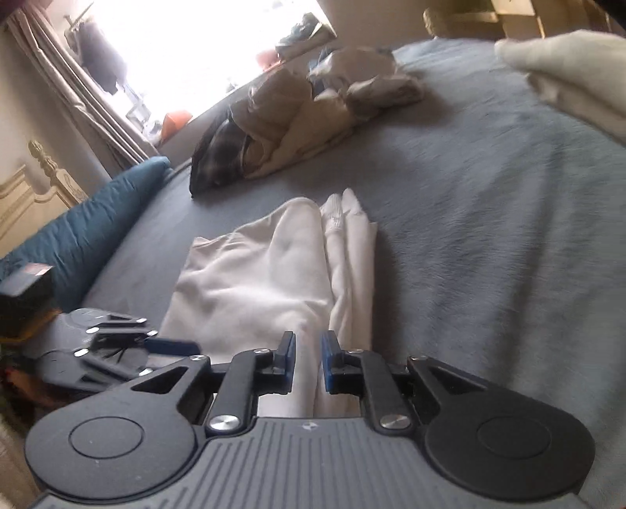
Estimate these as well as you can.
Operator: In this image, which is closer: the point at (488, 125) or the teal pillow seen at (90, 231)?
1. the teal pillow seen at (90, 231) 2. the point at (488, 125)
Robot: 2
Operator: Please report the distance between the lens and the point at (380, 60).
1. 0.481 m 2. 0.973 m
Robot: 1
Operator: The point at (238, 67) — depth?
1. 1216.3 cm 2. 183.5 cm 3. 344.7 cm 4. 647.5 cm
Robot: 2
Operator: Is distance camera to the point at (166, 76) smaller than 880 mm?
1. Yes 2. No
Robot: 2
